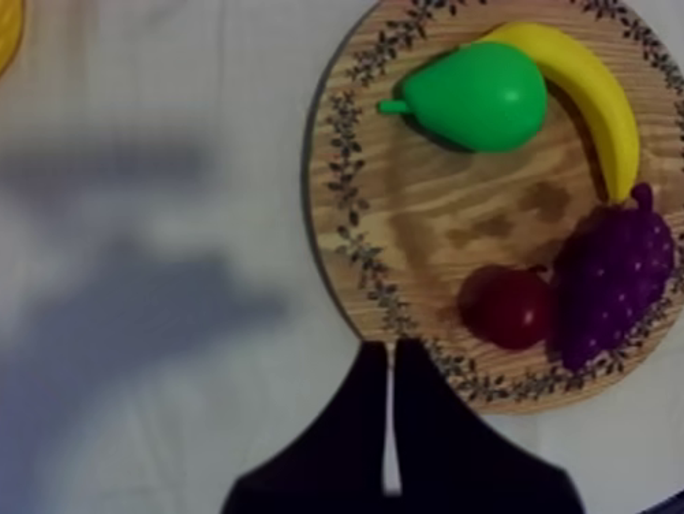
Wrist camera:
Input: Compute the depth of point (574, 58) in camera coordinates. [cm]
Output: 32.1cm
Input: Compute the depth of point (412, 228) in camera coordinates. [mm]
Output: 339mm
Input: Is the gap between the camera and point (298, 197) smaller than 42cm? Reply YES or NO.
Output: YES
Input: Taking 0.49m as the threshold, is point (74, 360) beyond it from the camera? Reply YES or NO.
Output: NO
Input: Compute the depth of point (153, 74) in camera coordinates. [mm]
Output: 312mm
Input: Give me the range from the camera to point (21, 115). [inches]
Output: 11.7in
